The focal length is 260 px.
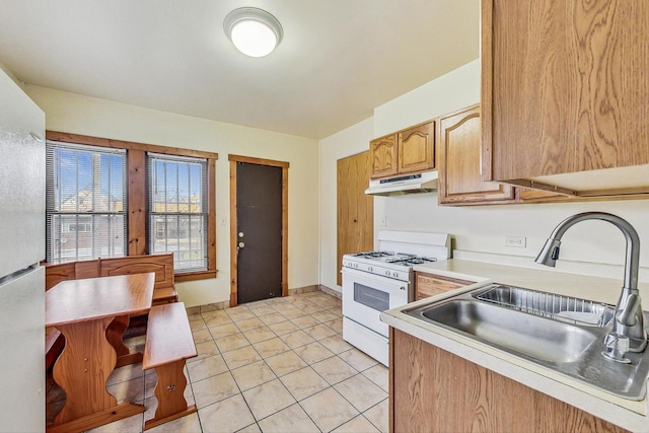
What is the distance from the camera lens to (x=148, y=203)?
3336 mm

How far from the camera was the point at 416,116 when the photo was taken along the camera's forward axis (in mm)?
2840

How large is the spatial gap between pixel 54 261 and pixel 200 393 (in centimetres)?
227

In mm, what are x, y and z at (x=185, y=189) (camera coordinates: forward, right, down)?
(3590, -1895, -372)

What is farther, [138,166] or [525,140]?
[138,166]

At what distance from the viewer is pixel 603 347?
31.8 inches

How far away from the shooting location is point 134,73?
2.50 m

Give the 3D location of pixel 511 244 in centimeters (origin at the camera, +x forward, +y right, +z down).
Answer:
(215, 152, 23)

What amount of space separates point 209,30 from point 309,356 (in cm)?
283

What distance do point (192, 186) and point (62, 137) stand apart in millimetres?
1343

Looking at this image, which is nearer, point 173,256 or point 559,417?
point 559,417

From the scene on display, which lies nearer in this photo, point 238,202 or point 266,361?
point 266,361

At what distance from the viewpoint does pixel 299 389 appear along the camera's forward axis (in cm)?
204

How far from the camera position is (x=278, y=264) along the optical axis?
4289 mm

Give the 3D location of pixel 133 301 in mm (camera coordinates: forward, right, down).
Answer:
(1828, -1323, 590)

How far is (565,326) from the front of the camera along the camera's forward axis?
99cm

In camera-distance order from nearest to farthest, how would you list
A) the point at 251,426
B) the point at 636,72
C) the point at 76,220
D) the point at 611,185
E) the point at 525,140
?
the point at 636,72 < the point at 525,140 < the point at 611,185 < the point at 251,426 < the point at 76,220

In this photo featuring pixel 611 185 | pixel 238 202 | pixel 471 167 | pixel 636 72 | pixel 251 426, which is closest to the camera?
pixel 636 72

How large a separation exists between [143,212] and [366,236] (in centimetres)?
288

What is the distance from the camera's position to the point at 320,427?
1.68 meters

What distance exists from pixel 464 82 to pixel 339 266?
289 centimetres

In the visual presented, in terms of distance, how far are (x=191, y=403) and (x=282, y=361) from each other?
30.5 inches

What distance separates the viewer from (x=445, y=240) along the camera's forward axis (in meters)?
2.48
